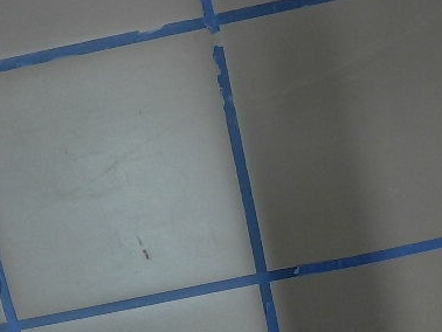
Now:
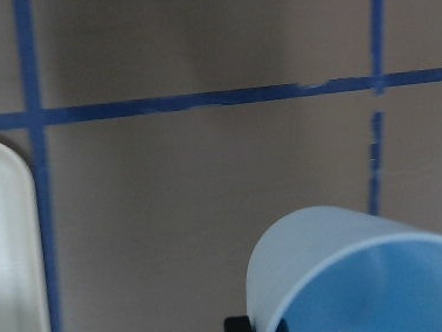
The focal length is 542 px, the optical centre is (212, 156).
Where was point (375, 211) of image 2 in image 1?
[236, 132]
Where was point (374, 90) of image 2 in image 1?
[211, 28]
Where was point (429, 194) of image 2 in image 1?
[286, 115]
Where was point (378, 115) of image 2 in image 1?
[219, 49]
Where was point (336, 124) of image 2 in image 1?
[179, 61]
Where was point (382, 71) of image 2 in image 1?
[214, 12]
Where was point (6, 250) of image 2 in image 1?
out of view
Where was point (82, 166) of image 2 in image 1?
out of view
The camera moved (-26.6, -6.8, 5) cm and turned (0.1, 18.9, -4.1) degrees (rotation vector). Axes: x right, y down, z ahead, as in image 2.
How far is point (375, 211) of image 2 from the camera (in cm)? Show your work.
Match in image 1: (236, 132)
Lens distortion: small
Corrected for the turn = (236, 132) rotated by (-0.1, -18.9, 4.1) degrees = (55, 127)
Disparity in x = 55 - 375 = -320 px
Pixels from centre = 55 - 212 = -157 px
Depth = (focal length · move right - pixels from centre · move ahead) / disparity = (542 · (-26.6) - (-157) · 5) / (-320) = (-14417.2 - (-785)) / (-320) = -13632.2 / (-320) = 42.6 cm
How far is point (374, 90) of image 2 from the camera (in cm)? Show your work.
Match in image 1: (211, 28)
Lens distortion: small
Corrected for the turn = (211, 28) rotated by (-0.1, -18.9, 4.1) degrees = (36, 16)
Disparity in x = 36 - 374 = -338 px
Pixels from centre = 36 - 212 = -176 px
Depth = (focal length · move right - pixels from centre · move ahead) / disparity = (542 · (-26.6) - (-176) · 5) / (-338) = (-14417.2 - (-880)) / (-338) = -13537.2 / (-338) = 40.1 cm
